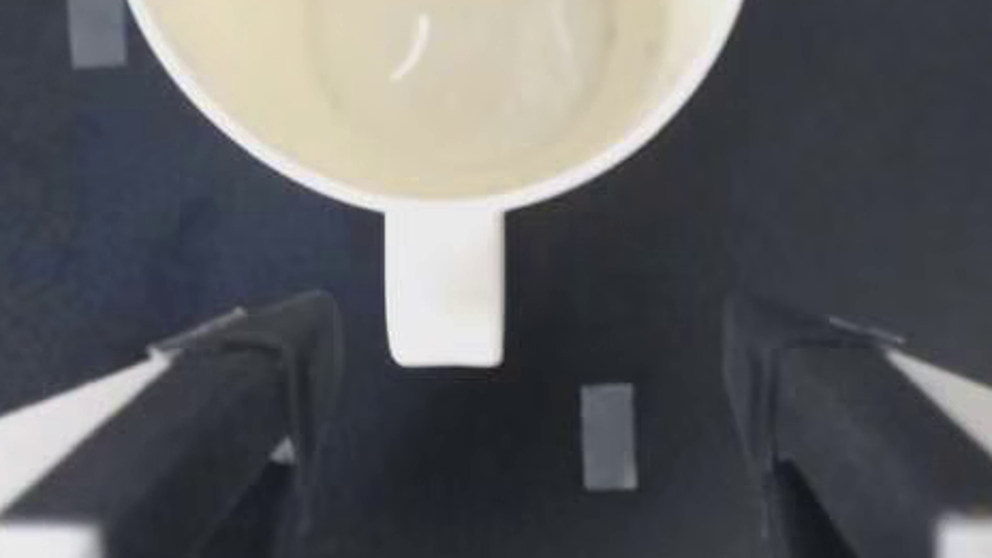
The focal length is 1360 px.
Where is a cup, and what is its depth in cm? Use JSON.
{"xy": [443, 9], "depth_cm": 24.8}
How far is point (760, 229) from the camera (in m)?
0.252
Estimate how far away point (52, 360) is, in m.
0.252
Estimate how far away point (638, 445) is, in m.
0.254
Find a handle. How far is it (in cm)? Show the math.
Position in the image: (443, 249)
Edges: (385, 285), (503, 285)
Size in pixels = 503 - 385 = 118 px
Physical size ≈ 1.6 cm
Depth = focal length * physical size / size in pixels = 1360 * 1.6 / 118 = 18.4 cm
